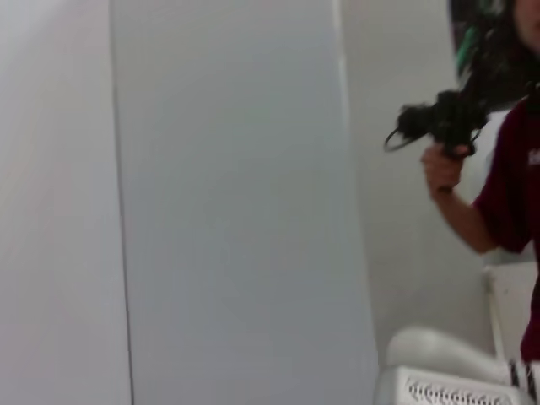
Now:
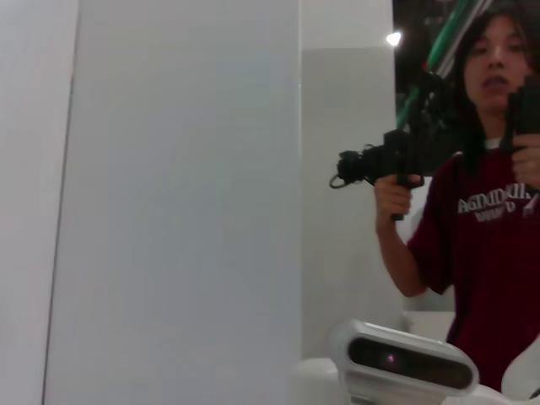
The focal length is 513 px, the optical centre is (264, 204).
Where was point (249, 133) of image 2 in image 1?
[293, 121]
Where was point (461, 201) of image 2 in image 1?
[532, 151]
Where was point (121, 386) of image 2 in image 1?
[199, 383]
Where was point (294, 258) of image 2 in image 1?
[354, 244]
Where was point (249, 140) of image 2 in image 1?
[294, 128]
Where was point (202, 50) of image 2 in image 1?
[235, 41]
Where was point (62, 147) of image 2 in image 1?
[115, 160]
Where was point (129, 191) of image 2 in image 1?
[183, 195]
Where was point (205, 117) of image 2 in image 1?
[247, 111]
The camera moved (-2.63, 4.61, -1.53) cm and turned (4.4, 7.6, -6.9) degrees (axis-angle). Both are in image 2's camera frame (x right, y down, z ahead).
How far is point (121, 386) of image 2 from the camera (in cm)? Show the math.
In image 1: (199, 383)
Lens distortion: small
With the camera's turn undone = (199, 383) rotated by (-4.4, -7.6, 6.9) degrees = (100, 421)
Shift in y = 421 - 386 = 35 px
Pixels from centre = 421 - 204 = 217 px
Depth = (focal length × move down - pixels from centre × move ahead) / shift = (513 × 4.61 - 217 × (-1.53)) / 35 = (2364.93 - (-332.01)) / 35 = 2696.94 / 35 = 77.1 cm
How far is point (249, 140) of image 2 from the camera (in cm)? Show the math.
In image 1: (294, 128)
Lens distortion: small
With the camera's turn undone = (294, 128) rotated by (-4.4, -7.6, 6.9) degrees = (233, 168)
Shift in y = 168 - 140 = 28 px
Pixels from centre = 168 - 204 = -36 px
Depth = (focal length × move down - pixels from centre × move ahead) / shift = (513 × 4.61 - (-36) × (-1.53)) / 28 = (2364.93 - 55.08) / 28 = 2309.85 / 28 = 82.5 cm
